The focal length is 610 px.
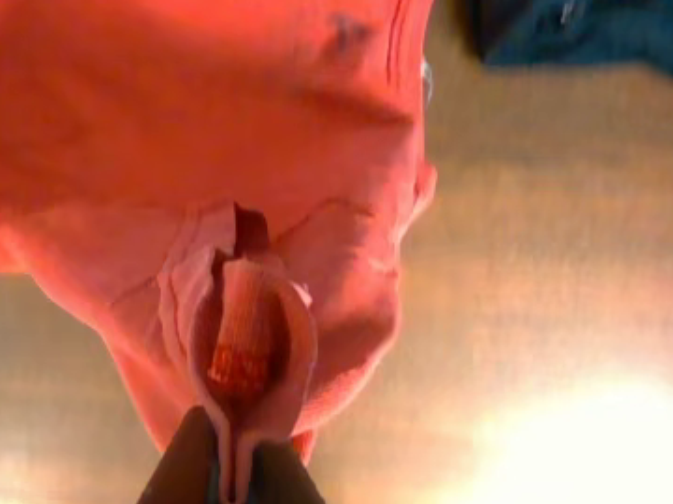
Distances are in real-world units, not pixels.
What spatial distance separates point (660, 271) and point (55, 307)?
424mm

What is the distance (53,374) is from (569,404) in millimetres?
371

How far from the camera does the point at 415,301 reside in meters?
0.438

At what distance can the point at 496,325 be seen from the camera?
43.7 centimetres

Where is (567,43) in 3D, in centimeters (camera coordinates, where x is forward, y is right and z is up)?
(39.7, 14.0, 12.9)

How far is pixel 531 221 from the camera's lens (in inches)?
16.98

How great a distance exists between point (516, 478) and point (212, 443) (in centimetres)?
40.9

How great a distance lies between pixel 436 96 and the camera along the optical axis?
0.428 m

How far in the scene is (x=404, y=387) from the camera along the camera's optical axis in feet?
1.450

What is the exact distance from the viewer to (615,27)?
15.64 inches

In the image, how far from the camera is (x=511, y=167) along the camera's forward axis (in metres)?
0.430

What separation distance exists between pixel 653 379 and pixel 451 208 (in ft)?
0.549

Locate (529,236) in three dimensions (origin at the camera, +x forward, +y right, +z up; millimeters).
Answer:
(432, 126, 12)

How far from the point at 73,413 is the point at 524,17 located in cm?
41.4

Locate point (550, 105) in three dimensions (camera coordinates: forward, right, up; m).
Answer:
(0.426, 0.139, 0.098)

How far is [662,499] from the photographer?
0.441 meters

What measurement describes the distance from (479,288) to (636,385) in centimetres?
11.5

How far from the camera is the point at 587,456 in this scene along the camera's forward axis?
17.35 inches
